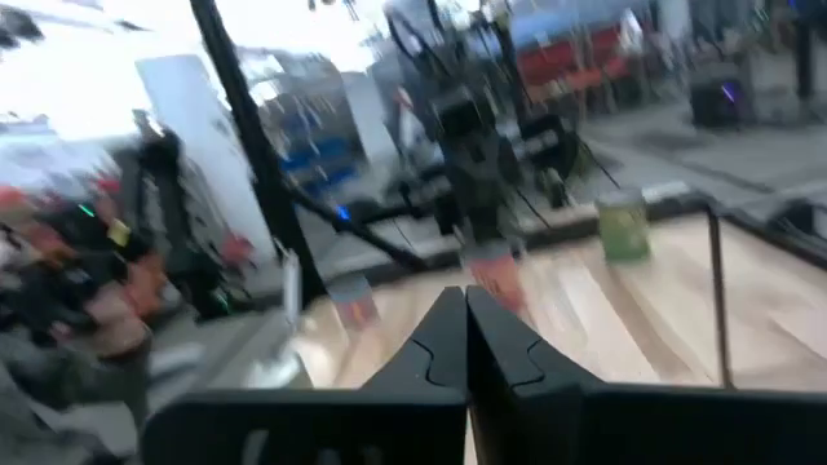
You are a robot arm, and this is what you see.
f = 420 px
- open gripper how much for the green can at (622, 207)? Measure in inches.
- Probably around 2.5 inches.
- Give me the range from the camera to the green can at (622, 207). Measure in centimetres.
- 59.2 centimetres, roughly.
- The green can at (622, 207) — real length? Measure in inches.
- 4.0 inches or so.
